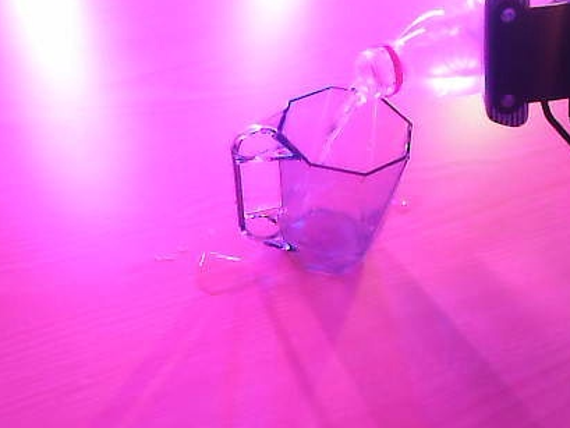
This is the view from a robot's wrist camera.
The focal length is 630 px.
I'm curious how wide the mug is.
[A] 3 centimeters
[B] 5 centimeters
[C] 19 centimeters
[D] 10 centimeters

D

